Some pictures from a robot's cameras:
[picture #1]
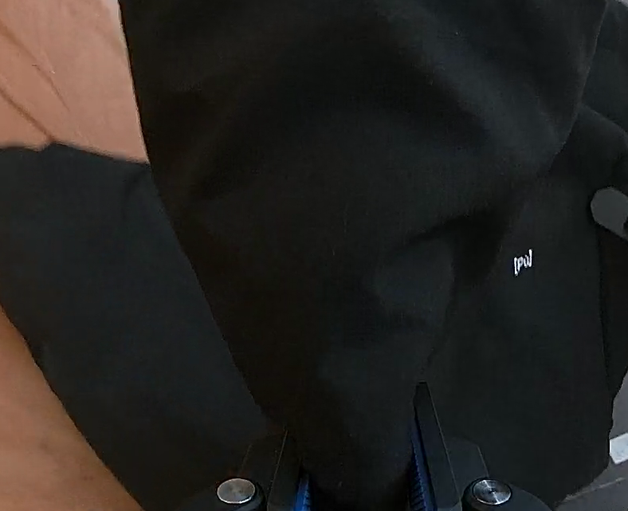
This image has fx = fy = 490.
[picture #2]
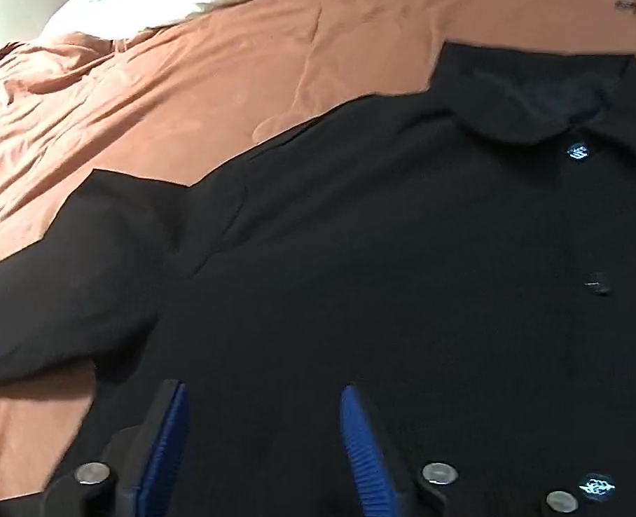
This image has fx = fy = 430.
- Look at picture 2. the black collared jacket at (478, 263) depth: 21.4 cm
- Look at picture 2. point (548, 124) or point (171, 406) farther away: point (548, 124)
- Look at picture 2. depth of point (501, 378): 17.6 cm
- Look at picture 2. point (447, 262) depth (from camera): 21.9 cm
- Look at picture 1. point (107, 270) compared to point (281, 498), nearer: point (281, 498)
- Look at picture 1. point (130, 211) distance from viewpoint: 33.1 cm
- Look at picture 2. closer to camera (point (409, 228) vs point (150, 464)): point (150, 464)
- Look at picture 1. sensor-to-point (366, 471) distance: 8.9 cm
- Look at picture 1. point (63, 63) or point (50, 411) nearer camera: point (50, 411)
